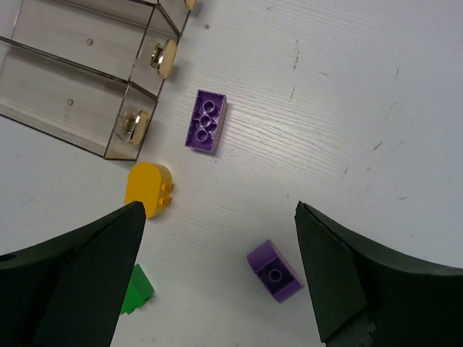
Coming at the small purple brick at <270, 267> from the side opposite the gripper: is that from the right or left in the image? -> right
Which of the image's two halves, right or left, should you print if you want the green lego at <140, 290> in the print? -> left
Which direction, right or left from the camera's perspective, does the green lego at <140, 290> travel if someone pushes it directly away from the small purple brick at <270, 267>? -> left
